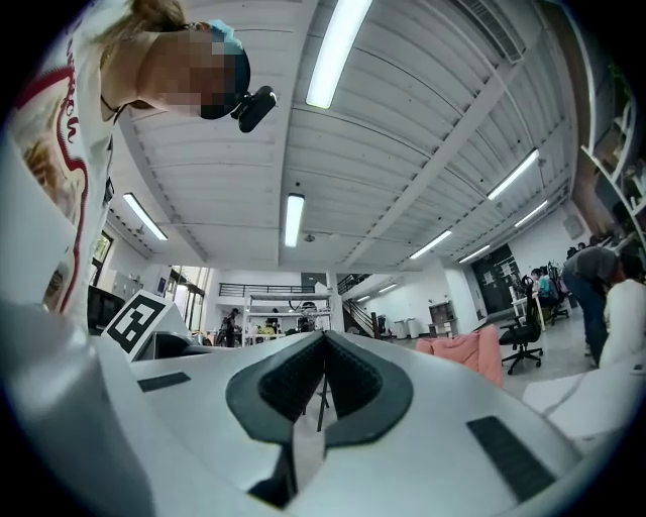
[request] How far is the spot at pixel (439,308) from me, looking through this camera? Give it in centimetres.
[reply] Around 420.2 centimetres.
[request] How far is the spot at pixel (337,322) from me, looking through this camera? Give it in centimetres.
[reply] Around 356.1 centimetres.
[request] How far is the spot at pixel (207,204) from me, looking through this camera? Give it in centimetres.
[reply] Around 209.7 centimetres.
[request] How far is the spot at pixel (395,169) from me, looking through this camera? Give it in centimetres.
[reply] Around 185.2 centimetres.
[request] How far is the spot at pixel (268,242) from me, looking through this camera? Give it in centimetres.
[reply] Around 314.0 centimetres.
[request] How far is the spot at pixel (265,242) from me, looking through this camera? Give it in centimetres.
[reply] Around 313.5 centimetres.
